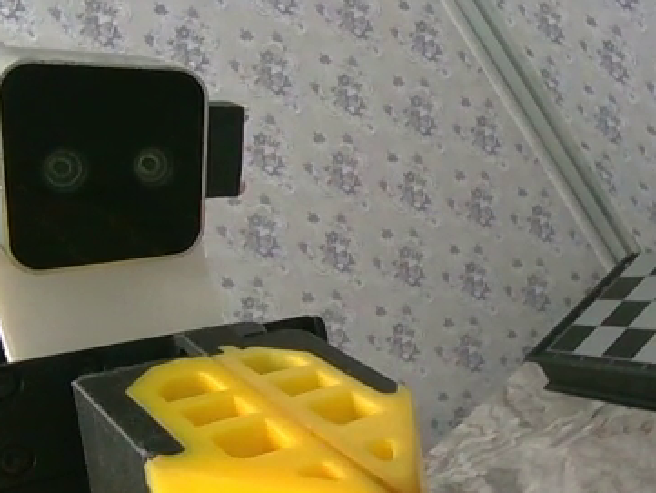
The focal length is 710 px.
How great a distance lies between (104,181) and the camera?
153mm

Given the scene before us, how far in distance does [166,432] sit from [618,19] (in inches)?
27.19

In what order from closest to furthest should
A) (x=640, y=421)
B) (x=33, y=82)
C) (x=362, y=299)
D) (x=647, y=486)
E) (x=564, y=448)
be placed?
(x=33, y=82)
(x=647, y=486)
(x=640, y=421)
(x=564, y=448)
(x=362, y=299)

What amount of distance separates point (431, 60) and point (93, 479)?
765 millimetres

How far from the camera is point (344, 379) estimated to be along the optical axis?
135 millimetres

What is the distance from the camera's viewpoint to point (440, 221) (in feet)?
2.726

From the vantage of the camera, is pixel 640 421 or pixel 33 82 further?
pixel 640 421

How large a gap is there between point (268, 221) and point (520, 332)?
0.338 m

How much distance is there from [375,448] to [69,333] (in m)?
0.079

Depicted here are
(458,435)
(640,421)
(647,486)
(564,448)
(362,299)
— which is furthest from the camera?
(362,299)

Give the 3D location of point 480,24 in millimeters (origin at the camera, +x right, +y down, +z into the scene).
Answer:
(179, -258, 829)

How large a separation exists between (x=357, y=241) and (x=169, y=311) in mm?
637

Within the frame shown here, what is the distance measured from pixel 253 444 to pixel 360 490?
23 mm

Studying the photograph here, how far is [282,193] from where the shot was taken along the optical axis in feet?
2.561

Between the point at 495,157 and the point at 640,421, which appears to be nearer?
the point at 640,421

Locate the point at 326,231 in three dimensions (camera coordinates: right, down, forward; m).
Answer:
(0.000, -0.015, 0.792)

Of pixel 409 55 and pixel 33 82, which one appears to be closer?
pixel 33 82

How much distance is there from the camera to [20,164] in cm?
14.2

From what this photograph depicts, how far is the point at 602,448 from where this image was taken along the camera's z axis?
56.7 cm

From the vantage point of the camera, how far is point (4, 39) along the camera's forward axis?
0.715 meters

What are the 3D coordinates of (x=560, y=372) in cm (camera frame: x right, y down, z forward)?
(22.6, 12.2, 66.6)

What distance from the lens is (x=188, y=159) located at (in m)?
0.162

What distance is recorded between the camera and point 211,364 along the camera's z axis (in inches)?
5.50
